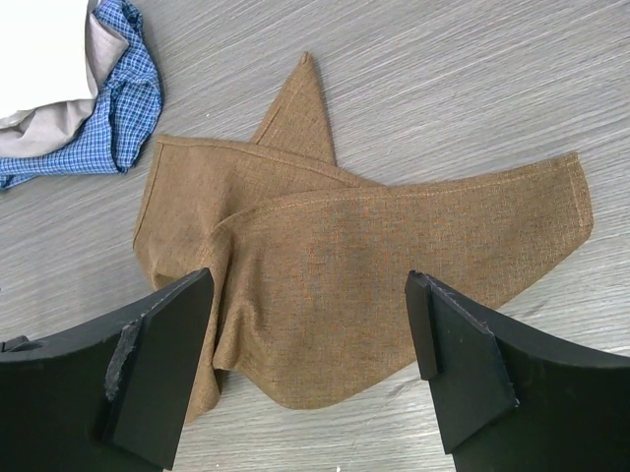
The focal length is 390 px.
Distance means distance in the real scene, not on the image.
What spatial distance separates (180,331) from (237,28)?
374mm

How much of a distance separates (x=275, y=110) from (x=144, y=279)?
21.4cm

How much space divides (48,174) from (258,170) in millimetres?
281

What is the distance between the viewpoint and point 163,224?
39.1 centimetres

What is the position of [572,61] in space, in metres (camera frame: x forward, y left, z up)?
(0.272, -0.183, 0.124)

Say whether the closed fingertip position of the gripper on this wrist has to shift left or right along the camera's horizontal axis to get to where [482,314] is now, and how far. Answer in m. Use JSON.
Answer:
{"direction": "right", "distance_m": 0.045}

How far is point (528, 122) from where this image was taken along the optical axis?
10.90 inches

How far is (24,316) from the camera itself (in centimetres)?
45.2

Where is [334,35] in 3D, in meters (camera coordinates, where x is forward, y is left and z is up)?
(0.351, -0.016, 0.183)

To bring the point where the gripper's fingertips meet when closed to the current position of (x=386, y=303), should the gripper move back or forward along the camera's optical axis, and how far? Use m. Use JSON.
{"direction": "forward", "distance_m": 0.140}

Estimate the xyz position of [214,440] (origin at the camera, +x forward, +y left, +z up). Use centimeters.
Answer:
(33.2, 8.9, -17.8)

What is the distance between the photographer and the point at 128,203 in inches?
16.38

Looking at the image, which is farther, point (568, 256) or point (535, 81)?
point (535, 81)

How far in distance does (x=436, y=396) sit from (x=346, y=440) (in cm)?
20.0

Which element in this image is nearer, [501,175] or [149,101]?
[501,175]

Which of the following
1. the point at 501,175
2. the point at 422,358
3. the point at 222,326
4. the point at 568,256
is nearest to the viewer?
the point at 422,358

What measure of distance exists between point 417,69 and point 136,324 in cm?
30.2

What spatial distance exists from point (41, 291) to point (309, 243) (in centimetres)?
35.2

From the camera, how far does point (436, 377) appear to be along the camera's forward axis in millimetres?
120

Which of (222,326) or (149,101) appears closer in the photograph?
(222,326)

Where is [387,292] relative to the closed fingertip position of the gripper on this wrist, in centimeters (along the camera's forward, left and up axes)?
(14.2, -5.6, -2.5)

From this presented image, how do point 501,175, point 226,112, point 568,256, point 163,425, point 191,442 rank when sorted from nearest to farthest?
point 163,425, point 568,256, point 501,175, point 191,442, point 226,112

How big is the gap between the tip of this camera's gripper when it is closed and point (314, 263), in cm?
14.9

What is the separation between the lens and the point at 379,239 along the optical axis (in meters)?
0.30

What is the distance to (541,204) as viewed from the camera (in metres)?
0.26

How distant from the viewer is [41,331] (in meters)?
0.44

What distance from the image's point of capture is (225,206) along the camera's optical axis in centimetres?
35.5
